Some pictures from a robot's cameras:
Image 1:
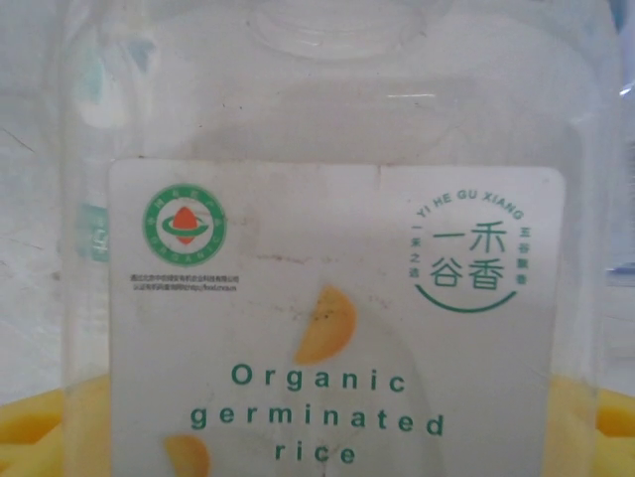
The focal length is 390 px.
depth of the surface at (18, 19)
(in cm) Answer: 18.6 centimetres
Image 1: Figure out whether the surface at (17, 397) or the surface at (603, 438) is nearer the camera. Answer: the surface at (603, 438)
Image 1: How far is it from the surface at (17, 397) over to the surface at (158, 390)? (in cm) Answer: 19.1 centimetres
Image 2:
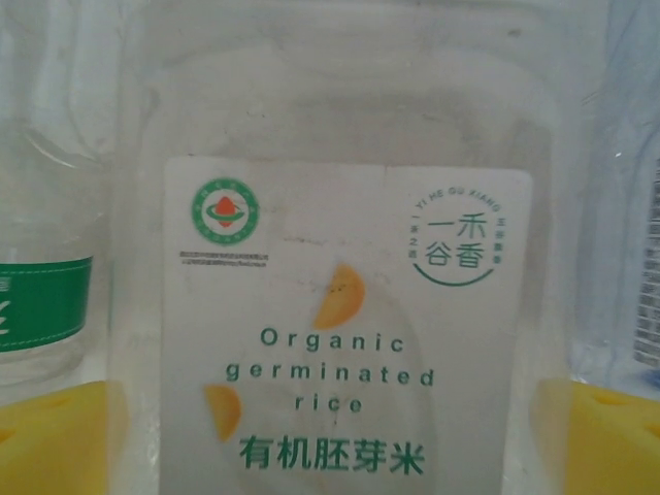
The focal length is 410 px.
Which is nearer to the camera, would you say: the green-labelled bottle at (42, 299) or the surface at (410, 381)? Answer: the surface at (410, 381)
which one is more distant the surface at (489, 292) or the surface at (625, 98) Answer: the surface at (625, 98)
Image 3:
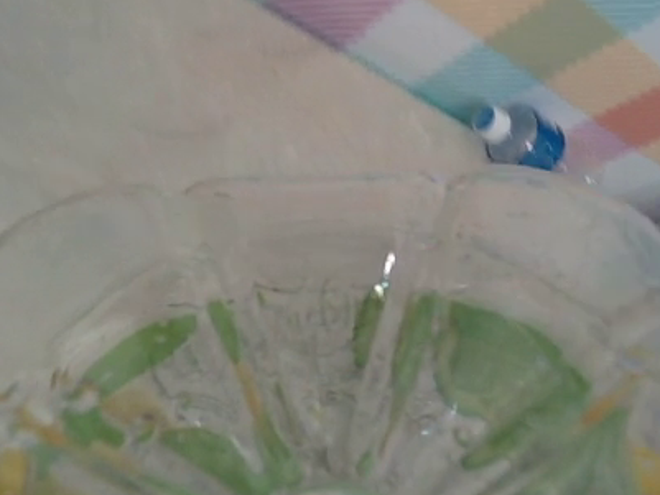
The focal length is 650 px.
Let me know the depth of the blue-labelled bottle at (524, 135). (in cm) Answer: 62.6 centimetres
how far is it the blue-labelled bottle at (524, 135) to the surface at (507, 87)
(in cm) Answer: 5.0 centimetres
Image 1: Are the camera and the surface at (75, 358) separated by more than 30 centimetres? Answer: no
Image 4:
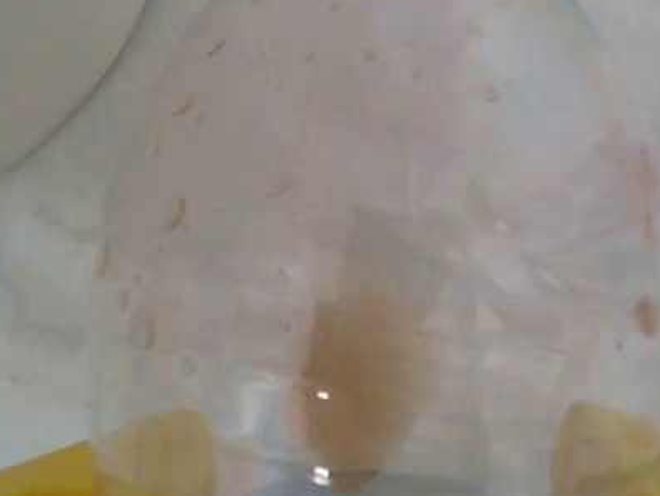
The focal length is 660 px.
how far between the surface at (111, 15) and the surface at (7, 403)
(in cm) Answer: 10.5 centimetres
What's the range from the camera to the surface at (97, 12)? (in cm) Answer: 17.8 centimetres
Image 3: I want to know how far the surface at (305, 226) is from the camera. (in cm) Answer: 31.0 centimetres
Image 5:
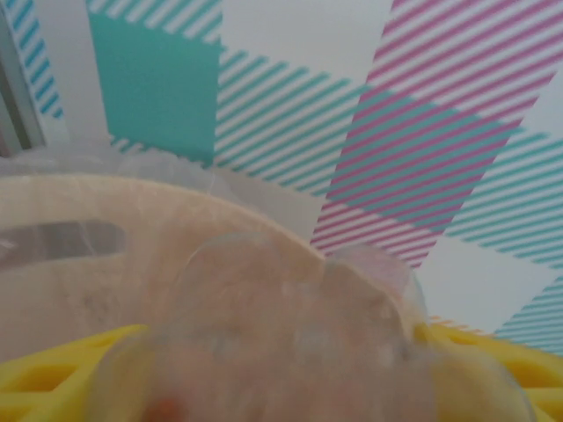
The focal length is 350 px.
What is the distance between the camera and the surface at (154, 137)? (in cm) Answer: 25.8 centimetres
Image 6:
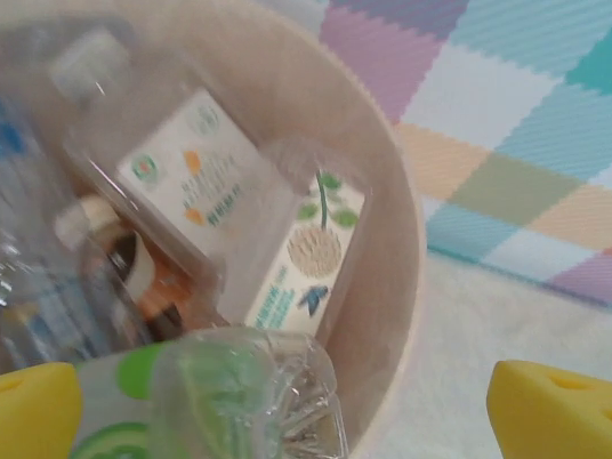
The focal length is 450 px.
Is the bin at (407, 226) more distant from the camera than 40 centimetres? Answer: no
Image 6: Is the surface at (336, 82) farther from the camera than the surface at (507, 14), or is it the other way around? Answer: the surface at (507, 14)
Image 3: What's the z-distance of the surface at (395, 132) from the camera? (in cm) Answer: 58.3 centimetres
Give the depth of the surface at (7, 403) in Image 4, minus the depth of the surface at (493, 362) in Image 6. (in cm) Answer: -32.3 centimetres
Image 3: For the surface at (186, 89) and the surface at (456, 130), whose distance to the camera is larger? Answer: the surface at (456, 130)
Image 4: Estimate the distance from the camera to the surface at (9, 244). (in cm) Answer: 17.7 centimetres
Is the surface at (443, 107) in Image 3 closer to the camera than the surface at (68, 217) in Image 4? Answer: no
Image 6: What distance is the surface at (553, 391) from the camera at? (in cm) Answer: 7.8 centimetres
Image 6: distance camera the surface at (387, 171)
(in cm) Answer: 20.4 centimetres
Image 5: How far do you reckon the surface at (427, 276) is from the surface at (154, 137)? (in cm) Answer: 23.8 centimetres
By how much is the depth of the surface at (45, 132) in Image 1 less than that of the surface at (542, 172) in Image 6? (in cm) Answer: 22.2 centimetres
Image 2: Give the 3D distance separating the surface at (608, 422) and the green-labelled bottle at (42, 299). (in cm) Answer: 11.5 centimetres
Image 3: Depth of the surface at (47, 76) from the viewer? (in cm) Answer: 38.7 centimetres
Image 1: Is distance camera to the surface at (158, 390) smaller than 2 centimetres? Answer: no
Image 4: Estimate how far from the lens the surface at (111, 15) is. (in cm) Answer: 18.1 centimetres
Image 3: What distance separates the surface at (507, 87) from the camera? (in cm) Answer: 62.9 centimetres
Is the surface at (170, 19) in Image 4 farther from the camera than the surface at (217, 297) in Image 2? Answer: yes
